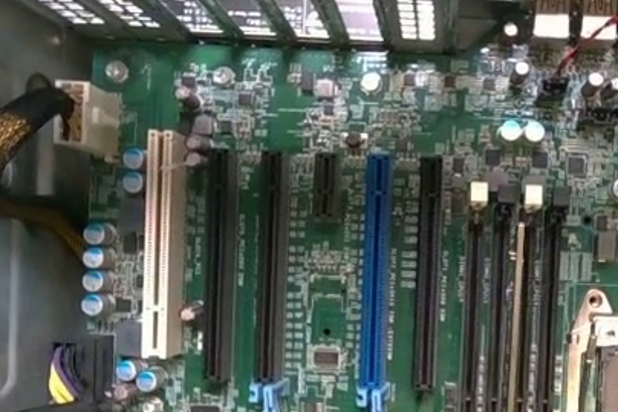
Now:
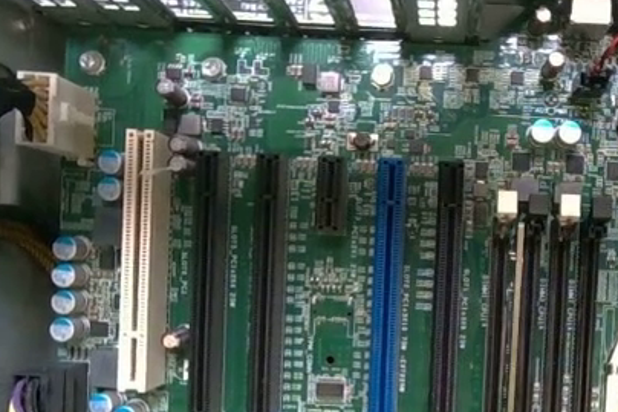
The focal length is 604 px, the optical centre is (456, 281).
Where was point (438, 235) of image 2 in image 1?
[420, 221]
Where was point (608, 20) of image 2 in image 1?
[566, 34]
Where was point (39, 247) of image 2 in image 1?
[71, 233]
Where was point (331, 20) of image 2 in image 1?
[326, 34]
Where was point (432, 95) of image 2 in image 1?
[414, 99]
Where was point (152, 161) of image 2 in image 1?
[170, 158]
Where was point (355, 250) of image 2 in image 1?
[348, 235]
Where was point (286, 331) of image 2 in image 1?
[288, 306]
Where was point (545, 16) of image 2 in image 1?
[512, 30]
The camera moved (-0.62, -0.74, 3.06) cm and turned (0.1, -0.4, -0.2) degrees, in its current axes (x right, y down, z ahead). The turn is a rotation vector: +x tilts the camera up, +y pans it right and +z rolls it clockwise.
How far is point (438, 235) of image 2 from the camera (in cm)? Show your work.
In image 1: (420, 221)
Lens distortion: small
Corrected for the turn = (420, 221) rotated by (-0.1, 0.4, 0.2) degrees = (424, 222)
Parallax in x = 424 - 438 = -14 px
Pixels from centre = 424 - 456 = -32 px
Depth = (focal length × move right - pixels from centre × move ahead) / parallax = (604 × (-0.62) - (-32) × 3.06) / (-14) = (-374.48 - (-97.92)) / (-14) = -276.56 / (-14) = 19.8 cm
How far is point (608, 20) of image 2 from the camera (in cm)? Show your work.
In image 1: (566, 34)
Lens distortion: small
Corrected for the turn = (566, 34) rotated by (-0.1, 0.4, 0.2) degrees = (571, 35)
Parallax in x = 571 - 608 = -37 px
Pixels from centre = 571 - 456 = 115 px
Depth = (focal length × move right - pixels from centre × move ahead) / parallax = (604 × (-0.62) - 115 × 3.06) / (-37) = (-374.48 - 351.9) / (-37) = -726.38 / (-37) = 19.6 cm
